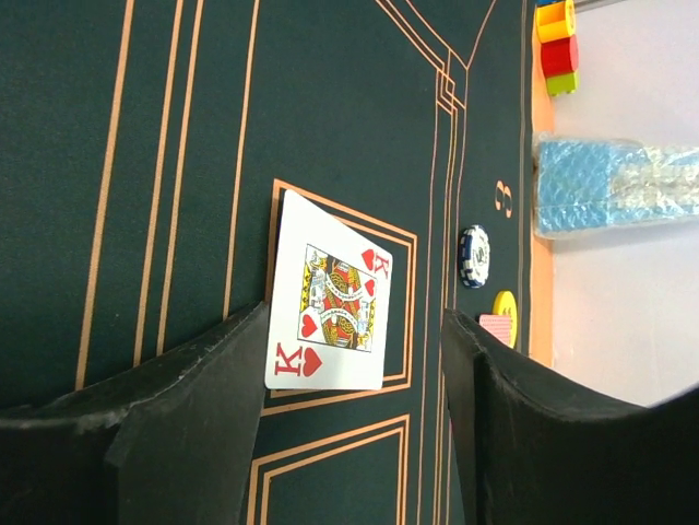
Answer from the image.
teleop check: sideways distance from claw to the card at (331, 290)?
1.0 centimeters to the left
How far to go forward till I'm level with the blue-and-white chip at (472, 243)?
about 11.4 centimeters
What is the remaining forward travel for the fingers to reach the card at (331, 290)?
about 2.7 centimeters
What left-right shift would put the TCP in line with the blue-and-white chip at (472, 243)?
6.7 centimeters to the right
